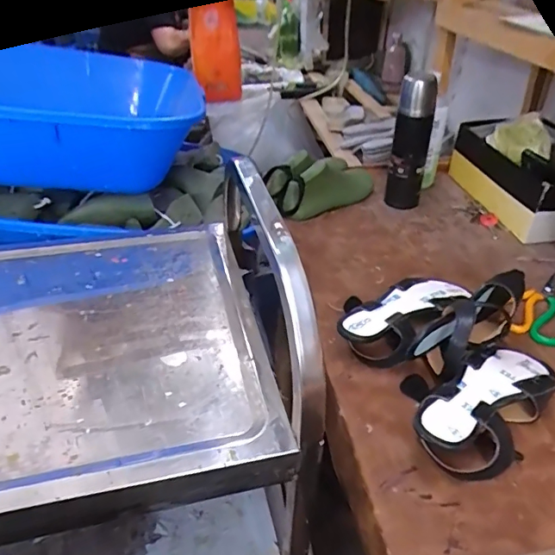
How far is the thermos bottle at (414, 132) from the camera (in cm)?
91.8
